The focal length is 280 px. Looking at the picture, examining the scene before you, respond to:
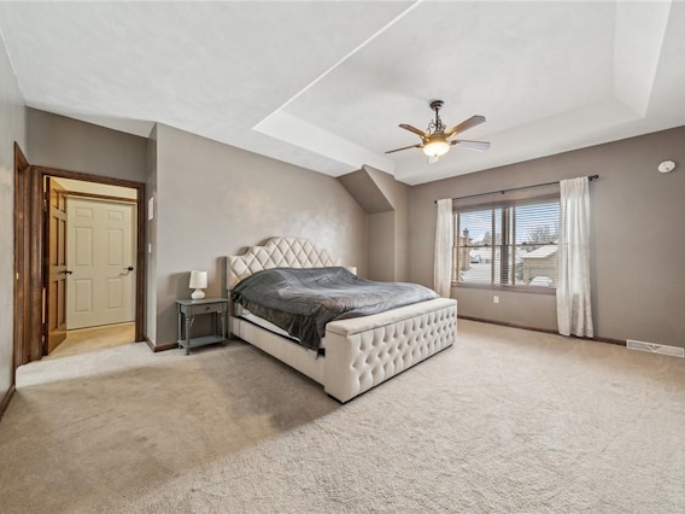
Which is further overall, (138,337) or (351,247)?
(351,247)

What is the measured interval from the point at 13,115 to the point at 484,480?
4.48 m

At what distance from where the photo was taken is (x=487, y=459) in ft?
5.33

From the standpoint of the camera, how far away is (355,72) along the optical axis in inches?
116

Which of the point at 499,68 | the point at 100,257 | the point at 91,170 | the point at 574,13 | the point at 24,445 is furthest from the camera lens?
the point at 100,257

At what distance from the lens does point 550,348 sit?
11.8 feet

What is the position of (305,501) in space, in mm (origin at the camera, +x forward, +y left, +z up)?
(1358, 172, -1170)

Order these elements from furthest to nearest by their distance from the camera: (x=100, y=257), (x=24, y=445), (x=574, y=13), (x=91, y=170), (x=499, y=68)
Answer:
(x=100, y=257) → (x=91, y=170) → (x=499, y=68) → (x=574, y=13) → (x=24, y=445)

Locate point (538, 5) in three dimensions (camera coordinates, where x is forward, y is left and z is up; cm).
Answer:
(211, -150, 192)

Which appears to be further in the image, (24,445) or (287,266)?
(287,266)

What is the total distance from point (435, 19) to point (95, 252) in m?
5.68

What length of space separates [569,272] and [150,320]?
19.3 feet

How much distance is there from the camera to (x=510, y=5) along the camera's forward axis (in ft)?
6.94

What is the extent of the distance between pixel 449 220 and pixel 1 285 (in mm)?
5788

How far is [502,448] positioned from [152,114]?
4519 mm

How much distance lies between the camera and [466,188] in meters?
5.35

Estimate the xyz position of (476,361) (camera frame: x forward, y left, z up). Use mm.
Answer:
(3133, -1521, -1174)

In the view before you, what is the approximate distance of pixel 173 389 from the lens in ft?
8.25

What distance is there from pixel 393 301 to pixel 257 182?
290 centimetres

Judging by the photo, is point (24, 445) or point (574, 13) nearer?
point (24, 445)

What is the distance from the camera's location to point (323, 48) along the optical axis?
224 centimetres

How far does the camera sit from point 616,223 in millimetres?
3769

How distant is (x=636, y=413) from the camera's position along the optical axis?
206cm
